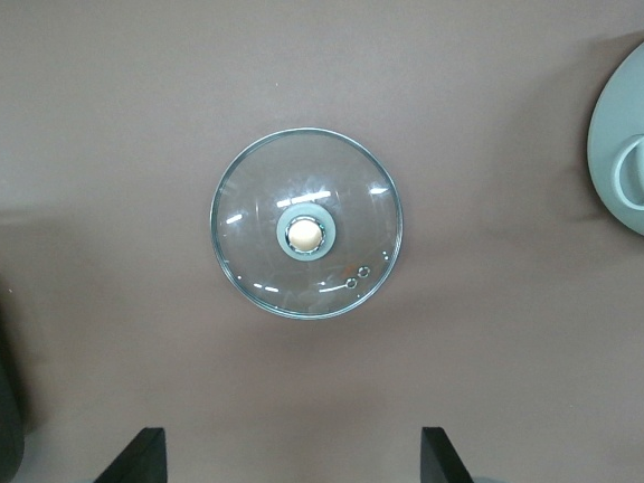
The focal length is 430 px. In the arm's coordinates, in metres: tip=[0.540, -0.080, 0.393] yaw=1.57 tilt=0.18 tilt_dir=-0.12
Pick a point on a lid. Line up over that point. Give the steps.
Lid: pixel (308, 220)
Where the gripper would land: (319, 246)
Error right in the picture ≈ -0.012 m
Error up in the picture ≈ 0.031 m
Picture right, in the arm's axes = (cos(yaw), sin(yaw)) = (cos(1.57), sin(1.57)) = (0.001, 1.000)
Picture up, in the arm's axes = (-sin(yaw), cos(yaw)) = (-1.000, 0.001)
Move = error right × picture right + error up × picture up = -0.012 × (0.001, 1.000) + 0.031 × (-1.000, 0.001) = (-0.031, -0.012) m
Target = tip + move = (0.540, -0.080) + (-0.031, -0.012) = (0.509, -0.092) m
Length of the move = √((-0.031)² + (-0.012)²) = 0.033 m
Lined up already (within 0.02 m)? 0.033 ≥ 0.02, so no
